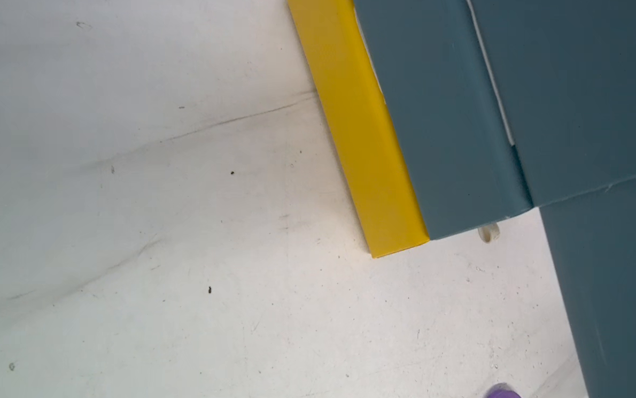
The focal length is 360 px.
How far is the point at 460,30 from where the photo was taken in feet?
0.501

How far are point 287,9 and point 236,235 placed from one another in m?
0.165

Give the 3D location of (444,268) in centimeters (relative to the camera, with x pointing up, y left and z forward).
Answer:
(-5.7, -11.2, 29.6)

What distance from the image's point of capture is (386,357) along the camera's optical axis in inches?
10.16

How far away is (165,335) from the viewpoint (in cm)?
21.8

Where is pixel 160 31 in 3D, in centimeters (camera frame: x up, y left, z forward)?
(9.3, 9.0, 26.1)

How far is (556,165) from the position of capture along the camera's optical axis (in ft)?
0.405

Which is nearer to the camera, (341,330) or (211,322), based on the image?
(211,322)

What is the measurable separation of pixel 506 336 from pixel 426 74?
25.5 centimetres

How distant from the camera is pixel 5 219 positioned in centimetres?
21.1

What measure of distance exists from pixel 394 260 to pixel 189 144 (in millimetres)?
159

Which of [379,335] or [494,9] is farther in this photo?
[379,335]

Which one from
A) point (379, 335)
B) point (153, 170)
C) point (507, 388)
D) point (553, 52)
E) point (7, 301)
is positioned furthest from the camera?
point (507, 388)

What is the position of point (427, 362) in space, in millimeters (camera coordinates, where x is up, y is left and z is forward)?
(-125, -89, 269)

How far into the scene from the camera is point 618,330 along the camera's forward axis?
0.363 ft

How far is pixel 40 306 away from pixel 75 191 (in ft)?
0.182

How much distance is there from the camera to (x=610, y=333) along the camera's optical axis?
0.114m

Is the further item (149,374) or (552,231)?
(149,374)

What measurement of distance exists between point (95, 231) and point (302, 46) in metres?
0.173

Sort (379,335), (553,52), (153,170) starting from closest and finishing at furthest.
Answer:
(553,52)
(153,170)
(379,335)

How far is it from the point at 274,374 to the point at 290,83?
0.624 ft

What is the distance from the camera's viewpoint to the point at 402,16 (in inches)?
7.28

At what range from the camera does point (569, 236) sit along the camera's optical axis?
0.125 metres
